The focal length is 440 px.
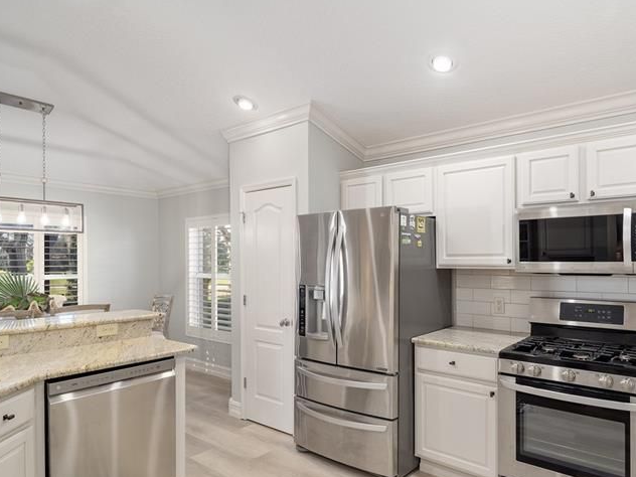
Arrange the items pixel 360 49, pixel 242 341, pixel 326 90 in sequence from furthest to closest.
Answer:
pixel 242 341
pixel 326 90
pixel 360 49

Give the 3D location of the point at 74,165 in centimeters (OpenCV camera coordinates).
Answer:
(-283, -84, 586)

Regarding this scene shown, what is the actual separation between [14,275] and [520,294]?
232 inches

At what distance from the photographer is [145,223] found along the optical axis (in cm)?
715

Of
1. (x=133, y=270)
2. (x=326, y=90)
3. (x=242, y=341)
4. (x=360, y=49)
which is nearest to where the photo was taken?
(x=360, y=49)

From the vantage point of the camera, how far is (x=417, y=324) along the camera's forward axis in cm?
301

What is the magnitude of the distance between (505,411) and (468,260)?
108cm

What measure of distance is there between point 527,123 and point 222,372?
15.3 feet

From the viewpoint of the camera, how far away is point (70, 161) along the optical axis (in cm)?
572

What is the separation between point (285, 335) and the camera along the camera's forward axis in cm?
374

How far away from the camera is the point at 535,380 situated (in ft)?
7.41

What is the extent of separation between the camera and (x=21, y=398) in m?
2.25

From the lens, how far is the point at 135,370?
8.73 ft

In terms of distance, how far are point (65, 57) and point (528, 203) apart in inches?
134

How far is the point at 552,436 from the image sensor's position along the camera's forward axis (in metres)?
2.20

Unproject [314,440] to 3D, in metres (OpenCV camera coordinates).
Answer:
(-0.01, 1.51, 3.21)

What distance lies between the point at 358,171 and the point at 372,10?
4.56 ft

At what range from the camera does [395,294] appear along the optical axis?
2.86m

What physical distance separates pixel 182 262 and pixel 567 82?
5.50 m

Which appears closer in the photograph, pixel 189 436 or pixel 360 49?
pixel 360 49

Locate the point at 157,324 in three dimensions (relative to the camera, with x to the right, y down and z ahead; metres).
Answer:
(-1.99, 1.12, 5.93)

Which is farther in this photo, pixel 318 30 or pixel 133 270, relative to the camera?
pixel 133 270
